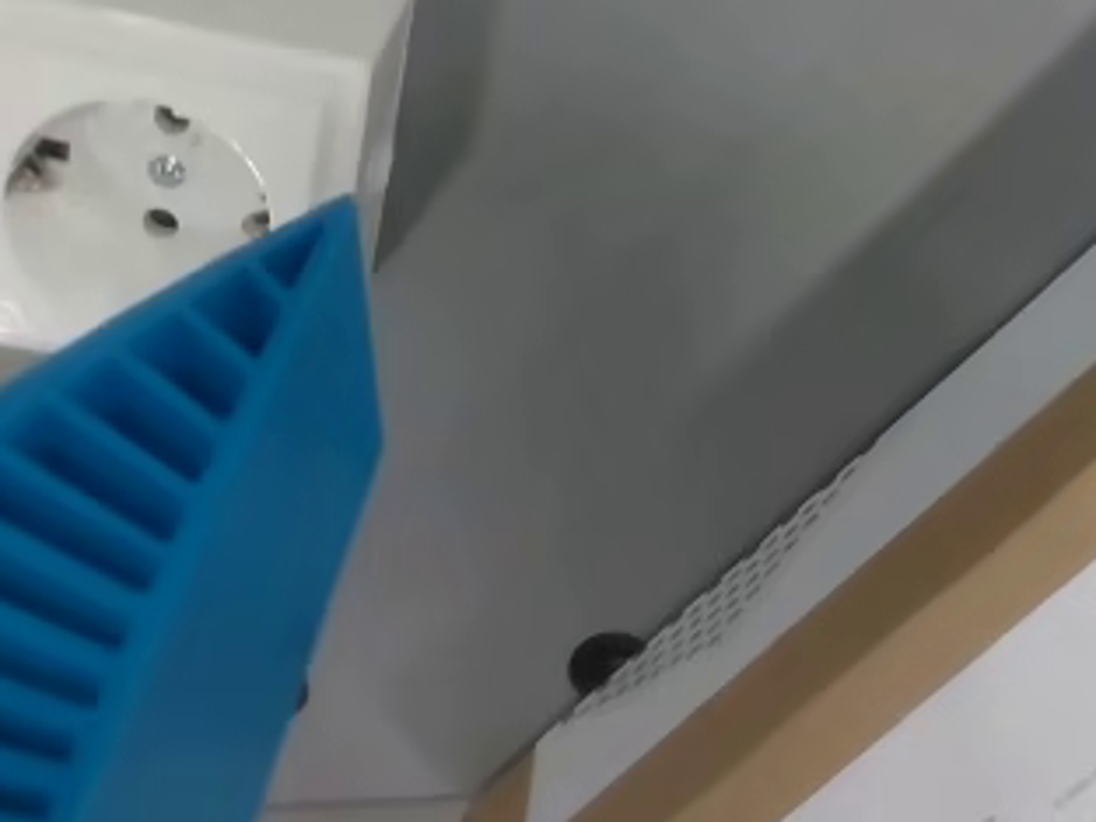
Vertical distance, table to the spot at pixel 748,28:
0.0 centimetres
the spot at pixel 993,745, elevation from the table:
6.2 centimetres
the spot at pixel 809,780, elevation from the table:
6.1 centimetres
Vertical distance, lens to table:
34.3 centimetres
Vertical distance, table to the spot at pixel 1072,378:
3.5 centimetres
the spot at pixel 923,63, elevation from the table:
0.0 centimetres
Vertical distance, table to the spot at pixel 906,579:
5.0 centimetres
